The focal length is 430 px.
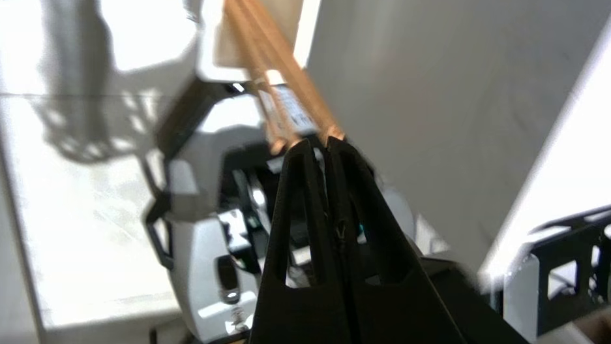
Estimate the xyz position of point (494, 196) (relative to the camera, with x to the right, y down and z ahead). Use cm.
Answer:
(8.3, 1.1, 18.9)

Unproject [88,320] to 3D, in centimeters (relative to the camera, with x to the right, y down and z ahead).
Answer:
(-57.8, 39.5, 110.1)

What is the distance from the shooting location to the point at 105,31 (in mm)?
775

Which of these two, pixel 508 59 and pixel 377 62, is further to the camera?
pixel 377 62

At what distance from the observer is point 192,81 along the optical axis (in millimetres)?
857

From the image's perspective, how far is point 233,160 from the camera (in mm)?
725

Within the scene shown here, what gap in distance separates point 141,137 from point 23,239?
1.171ft

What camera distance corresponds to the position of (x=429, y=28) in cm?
23.2

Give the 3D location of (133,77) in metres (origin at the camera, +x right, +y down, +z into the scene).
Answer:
(-0.346, -0.189, 0.833)

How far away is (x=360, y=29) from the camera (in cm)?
29.1

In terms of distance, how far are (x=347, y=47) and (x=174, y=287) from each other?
2.353 feet

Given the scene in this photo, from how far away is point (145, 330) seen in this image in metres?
1.185

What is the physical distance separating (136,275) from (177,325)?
232 millimetres

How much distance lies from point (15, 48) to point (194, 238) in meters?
0.468

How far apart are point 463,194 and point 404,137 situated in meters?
0.055

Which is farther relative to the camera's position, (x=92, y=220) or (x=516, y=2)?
(x=92, y=220)

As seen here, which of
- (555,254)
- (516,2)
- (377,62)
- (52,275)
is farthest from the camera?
(52,275)

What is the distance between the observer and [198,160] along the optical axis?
0.706 meters

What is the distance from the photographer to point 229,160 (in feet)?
2.368

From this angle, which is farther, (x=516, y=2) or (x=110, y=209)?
(x=110, y=209)

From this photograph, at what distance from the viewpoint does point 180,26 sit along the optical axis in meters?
0.819

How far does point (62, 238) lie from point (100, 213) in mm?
106

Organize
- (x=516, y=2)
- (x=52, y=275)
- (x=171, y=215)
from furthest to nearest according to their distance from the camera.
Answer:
(x=52, y=275) > (x=171, y=215) > (x=516, y=2)
